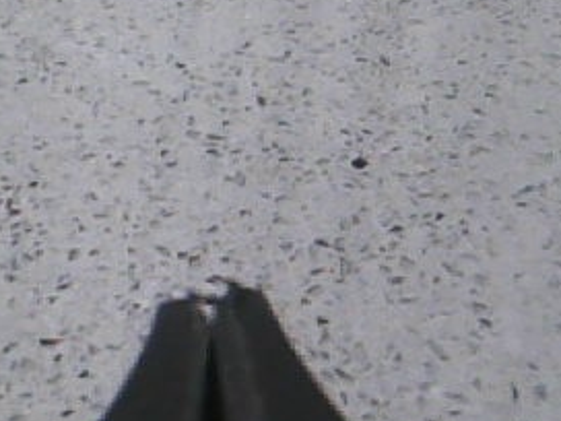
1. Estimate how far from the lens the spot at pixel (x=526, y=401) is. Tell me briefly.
Maybe 16.7 cm.
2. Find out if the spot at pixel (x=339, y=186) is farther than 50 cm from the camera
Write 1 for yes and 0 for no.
0
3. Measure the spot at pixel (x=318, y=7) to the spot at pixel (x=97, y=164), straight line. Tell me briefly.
Straight line: 7.8 cm.
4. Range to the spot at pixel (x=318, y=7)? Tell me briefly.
Looks like 24.6 cm.
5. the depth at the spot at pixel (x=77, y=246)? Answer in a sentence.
It's 18.2 cm away.
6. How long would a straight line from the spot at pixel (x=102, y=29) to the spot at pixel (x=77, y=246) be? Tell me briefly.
Around 7.1 cm.
